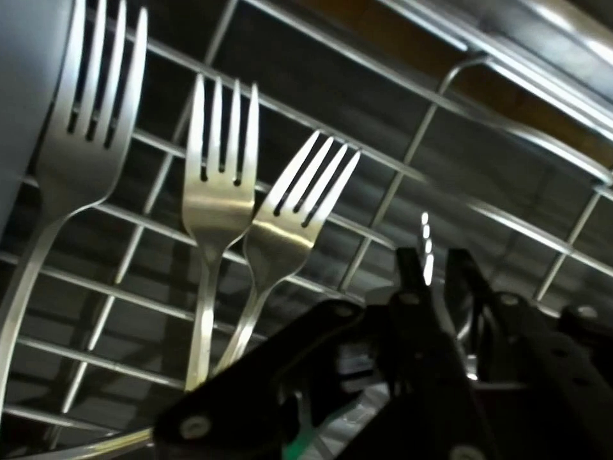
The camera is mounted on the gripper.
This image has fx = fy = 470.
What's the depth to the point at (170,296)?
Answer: 207 millimeters
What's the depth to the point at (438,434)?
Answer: 71 millimeters
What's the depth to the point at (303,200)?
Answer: 197 millimeters
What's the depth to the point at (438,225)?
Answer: 215 millimeters
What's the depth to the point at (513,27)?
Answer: 135 millimeters
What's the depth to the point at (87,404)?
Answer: 216 millimeters
